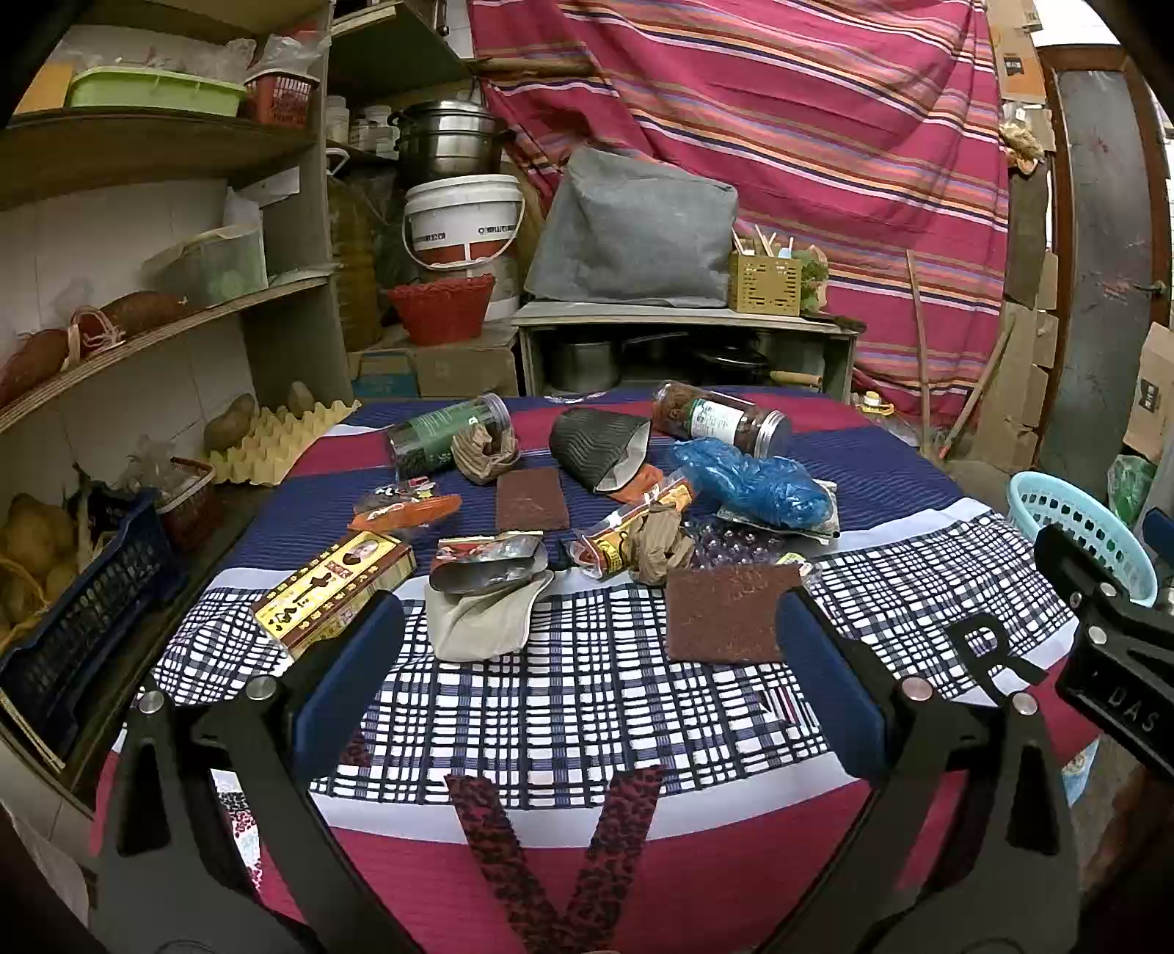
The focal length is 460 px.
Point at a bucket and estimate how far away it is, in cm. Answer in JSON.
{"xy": [462, 220], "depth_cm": 91.5}
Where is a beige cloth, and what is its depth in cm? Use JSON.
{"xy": [467, 627], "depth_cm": 23.3}
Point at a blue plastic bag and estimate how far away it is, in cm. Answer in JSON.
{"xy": [776, 492], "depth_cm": 28.7}
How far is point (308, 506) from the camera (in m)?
0.384
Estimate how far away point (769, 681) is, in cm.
21.4
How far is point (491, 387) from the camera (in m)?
0.813
